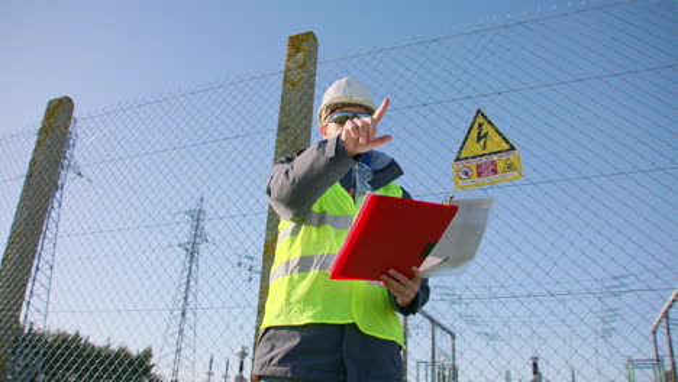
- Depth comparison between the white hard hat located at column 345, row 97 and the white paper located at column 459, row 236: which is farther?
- Looks like the white hard hat.
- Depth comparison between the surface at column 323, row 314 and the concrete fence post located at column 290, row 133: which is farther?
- Looks like the concrete fence post located at column 290, row 133.
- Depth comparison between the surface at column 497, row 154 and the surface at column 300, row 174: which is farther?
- Looks like the surface at column 497, row 154.
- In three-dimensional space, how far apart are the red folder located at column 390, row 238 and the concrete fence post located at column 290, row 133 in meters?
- Estimated: 1.88 m.
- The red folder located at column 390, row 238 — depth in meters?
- That's 1.57 m.
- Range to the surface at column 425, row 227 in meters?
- About 1.55 m.
